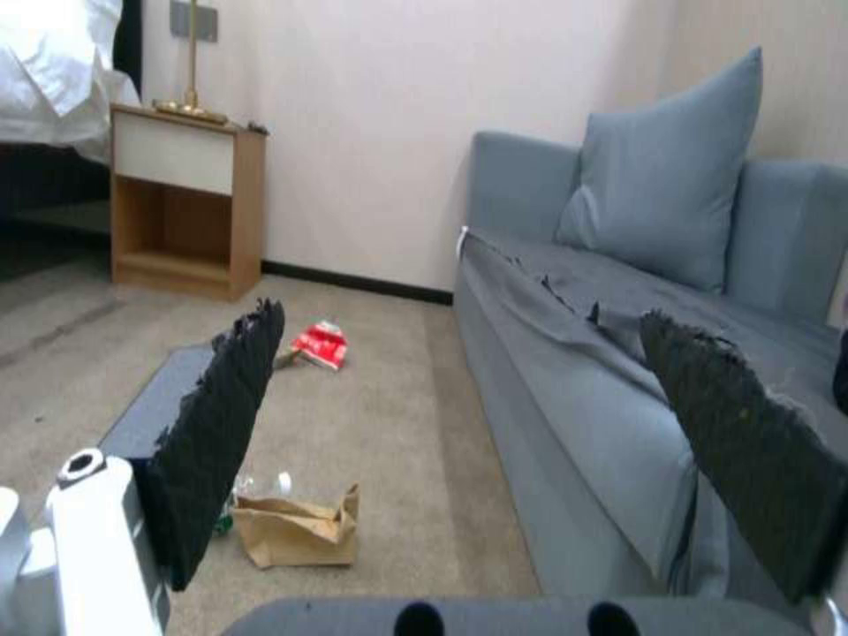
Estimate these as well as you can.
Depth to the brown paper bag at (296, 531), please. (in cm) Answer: 60.3 centimetres.
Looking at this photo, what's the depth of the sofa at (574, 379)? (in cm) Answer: 53.7 centimetres, roughly.
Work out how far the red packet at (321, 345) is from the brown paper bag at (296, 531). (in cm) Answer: Around 63.5 centimetres, point to point.
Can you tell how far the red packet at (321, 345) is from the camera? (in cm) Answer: Roughly 120.5 centimetres from the viewpoint.
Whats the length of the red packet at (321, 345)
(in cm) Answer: My estimate is 14.7 centimetres.
